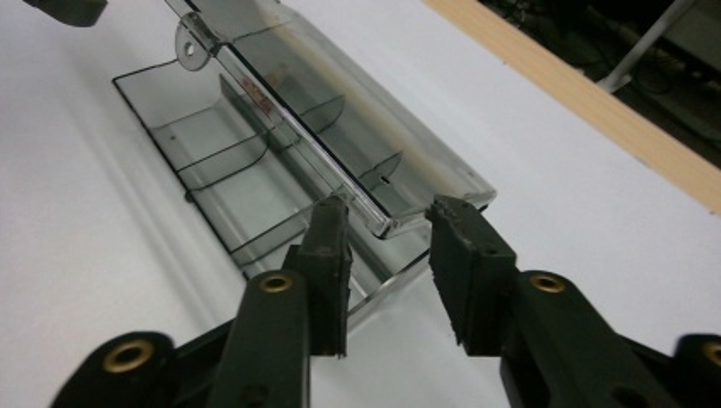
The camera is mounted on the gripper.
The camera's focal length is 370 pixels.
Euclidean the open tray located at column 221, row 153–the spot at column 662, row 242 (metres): 0.300
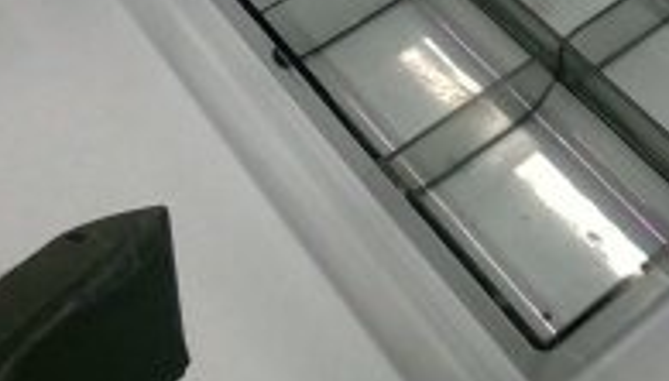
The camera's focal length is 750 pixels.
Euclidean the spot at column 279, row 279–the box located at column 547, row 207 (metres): 0.071
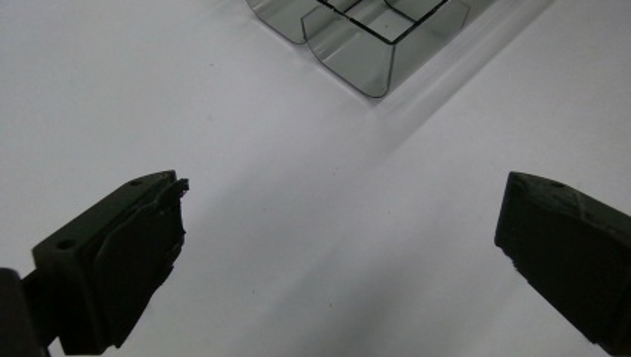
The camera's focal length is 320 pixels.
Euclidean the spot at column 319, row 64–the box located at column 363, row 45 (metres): 0.048
